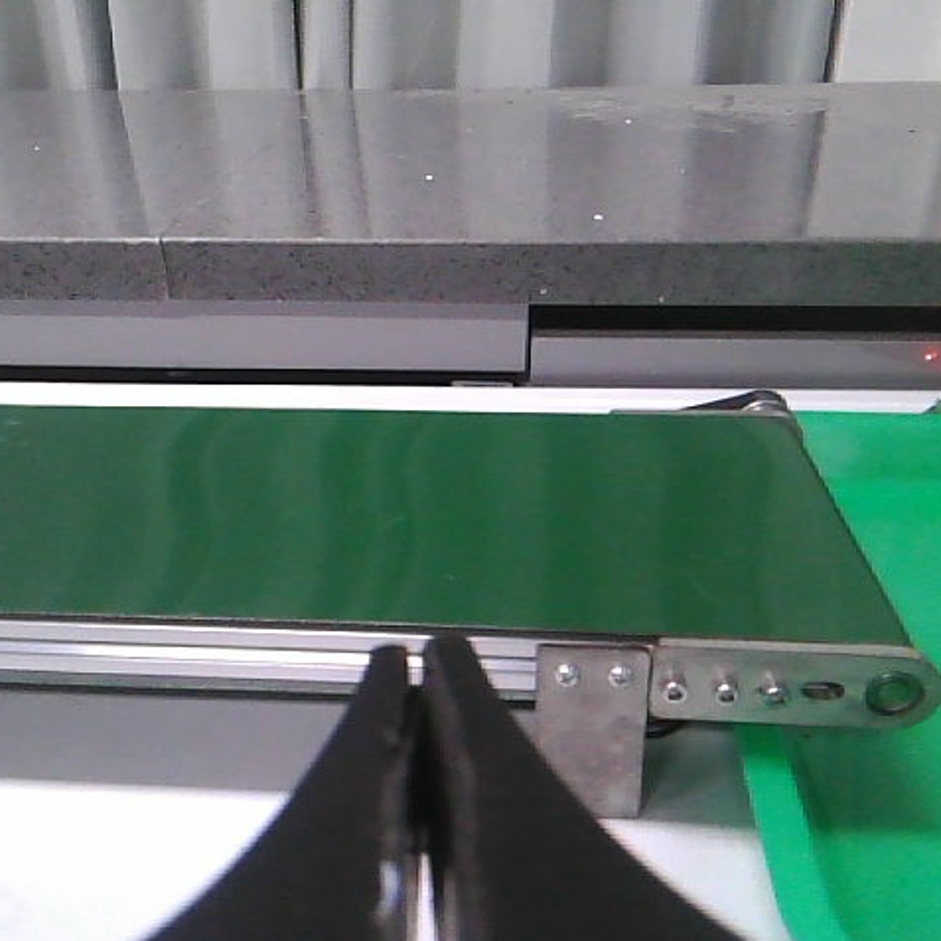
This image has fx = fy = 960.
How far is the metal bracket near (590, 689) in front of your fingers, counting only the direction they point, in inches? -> 5.5 inches
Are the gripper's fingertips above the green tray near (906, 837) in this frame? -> yes
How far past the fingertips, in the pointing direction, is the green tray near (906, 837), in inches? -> 5.2 inches
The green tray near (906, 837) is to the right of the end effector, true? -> yes
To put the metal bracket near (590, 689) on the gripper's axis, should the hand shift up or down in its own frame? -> down
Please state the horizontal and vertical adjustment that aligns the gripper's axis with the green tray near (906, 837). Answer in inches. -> right: 5.7 inches, down: 5.5 inches
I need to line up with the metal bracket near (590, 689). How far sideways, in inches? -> right: 1.9 inches
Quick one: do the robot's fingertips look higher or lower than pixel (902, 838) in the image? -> higher
